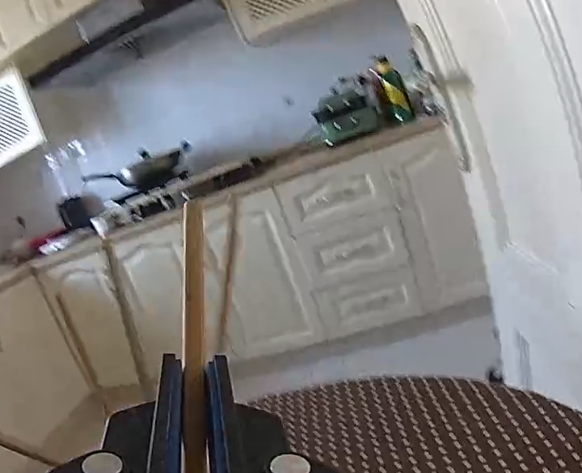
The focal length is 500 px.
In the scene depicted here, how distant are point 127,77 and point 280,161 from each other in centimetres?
90.6

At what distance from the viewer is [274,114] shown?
7.391 ft

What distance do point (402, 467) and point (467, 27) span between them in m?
0.513

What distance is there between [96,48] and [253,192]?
34.91 inches

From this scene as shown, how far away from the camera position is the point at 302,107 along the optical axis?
7.306 feet

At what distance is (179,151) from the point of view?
2.125 meters

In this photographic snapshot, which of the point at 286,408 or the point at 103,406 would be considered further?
the point at 103,406

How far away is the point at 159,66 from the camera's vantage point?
2.248 m

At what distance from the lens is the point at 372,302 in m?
1.904

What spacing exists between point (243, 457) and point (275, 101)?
2.249 m

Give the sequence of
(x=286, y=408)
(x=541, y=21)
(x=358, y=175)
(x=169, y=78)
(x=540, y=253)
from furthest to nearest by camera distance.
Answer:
1. (x=169, y=78)
2. (x=358, y=175)
3. (x=540, y=253)
4. (x=286, y=408)
5. (x=541, y=21)

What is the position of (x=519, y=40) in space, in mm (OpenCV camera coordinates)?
(243, -196, 449)

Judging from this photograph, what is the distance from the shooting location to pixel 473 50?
597 millimetres

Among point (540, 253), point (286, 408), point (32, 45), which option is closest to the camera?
point (286, 408)

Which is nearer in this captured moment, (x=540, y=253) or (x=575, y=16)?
(x=575, y=16)

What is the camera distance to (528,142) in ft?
1.765

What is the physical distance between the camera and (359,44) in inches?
82.80

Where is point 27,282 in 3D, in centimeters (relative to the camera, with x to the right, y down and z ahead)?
(-116.0, 20.6, 199.4)

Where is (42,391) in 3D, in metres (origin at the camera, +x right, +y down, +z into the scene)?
(-1.048, 0.678, 1.884)

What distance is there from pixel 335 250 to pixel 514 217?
3.888 feet

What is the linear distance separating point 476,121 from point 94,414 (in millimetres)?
2084

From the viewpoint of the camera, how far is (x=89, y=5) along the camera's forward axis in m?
1.843

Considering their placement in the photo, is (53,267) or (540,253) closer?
(540,253)
